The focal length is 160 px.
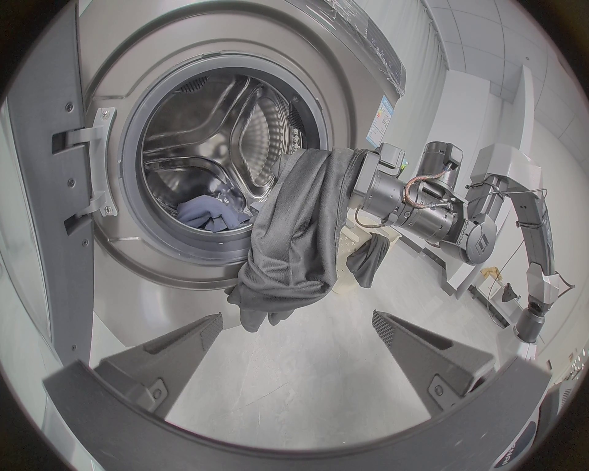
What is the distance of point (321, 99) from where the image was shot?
201 mm

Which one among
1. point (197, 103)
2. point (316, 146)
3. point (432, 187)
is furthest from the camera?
point (197, 103)

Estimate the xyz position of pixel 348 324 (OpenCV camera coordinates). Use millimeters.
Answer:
(229, 383, 595)

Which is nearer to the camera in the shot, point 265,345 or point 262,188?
point 265,345

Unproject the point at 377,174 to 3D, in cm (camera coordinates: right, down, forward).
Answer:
(9.6, -6.9, 16.5)

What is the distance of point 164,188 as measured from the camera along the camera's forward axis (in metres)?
0.39

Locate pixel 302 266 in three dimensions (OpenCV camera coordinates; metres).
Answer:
(0.008, 0.035, 0.171)

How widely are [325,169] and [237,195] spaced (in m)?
0.43

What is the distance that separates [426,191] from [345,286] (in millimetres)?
648

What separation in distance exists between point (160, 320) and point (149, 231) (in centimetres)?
22.7

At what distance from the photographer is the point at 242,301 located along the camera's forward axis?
0.600ft

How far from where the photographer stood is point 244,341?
417 mm

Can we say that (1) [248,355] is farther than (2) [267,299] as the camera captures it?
Yes

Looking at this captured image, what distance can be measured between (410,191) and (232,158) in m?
0.46

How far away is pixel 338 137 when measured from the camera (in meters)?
0.26

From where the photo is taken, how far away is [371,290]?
2.797ft

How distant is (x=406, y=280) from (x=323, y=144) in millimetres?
1326

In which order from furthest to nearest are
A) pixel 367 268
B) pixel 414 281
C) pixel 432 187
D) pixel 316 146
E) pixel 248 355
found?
pixel 414 281 → pixel 367 268 → pixel 248 355 → pixel 316 146 → pixel 432 187

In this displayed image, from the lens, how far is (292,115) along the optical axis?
0.804ft

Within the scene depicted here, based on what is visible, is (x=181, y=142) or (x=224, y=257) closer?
(x=224, y=257)

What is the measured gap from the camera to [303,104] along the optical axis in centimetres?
19.5

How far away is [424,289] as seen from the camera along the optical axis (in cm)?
108.7

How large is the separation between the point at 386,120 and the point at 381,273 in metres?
1.05
